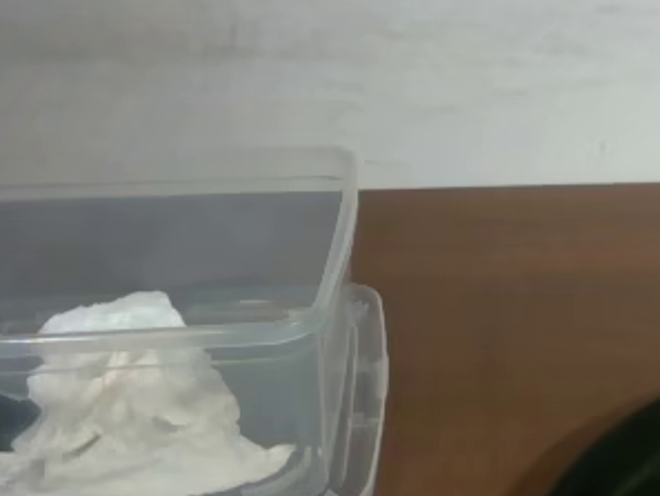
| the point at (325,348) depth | 27 cm |
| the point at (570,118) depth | 58 cm |
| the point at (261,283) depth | 47 cm |
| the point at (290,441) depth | 31 cm |
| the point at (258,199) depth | 44 cm |
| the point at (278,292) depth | 47 cm |
